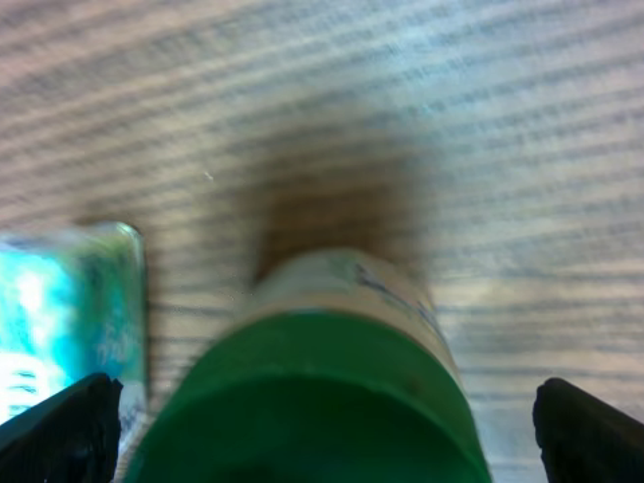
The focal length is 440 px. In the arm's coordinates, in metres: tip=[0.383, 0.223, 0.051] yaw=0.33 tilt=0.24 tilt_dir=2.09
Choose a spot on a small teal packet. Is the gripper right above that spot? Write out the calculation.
Small teal packet: at (40, 322)
Spot straight below the gripper: (346, 310)
Error right in the image: about -0.073 m
Error up in the image: about 0.011 m (measured in the arm's xy plane; from this camera angle, the point appears below the landing spot)
Image right, in the arm's axes = (cos(yaw), sin(yaw)) = (cos(0.33), sin(0.33)) = (0.946, 0.324)
Image up, in the arm's axes = (-sin(yaw), cos(yaw)) = (-0.324, 0.946)
Move = error right * image right + error up * image up = -0.073 * (0.946, 0.324) + 0.011 * (-0.324, 0.946) = (-0.073, -0.013) m
Goal = tip + move = (0.383, 0.223) + (-0.073, -0.013) = (0.310, 0.210) m
Length of the move = sqrt((-0.073)^2 + (-0.013)^2) = 0.074 m
Lined up (within 0.02 m)? 0.074 >= 0.02, so no
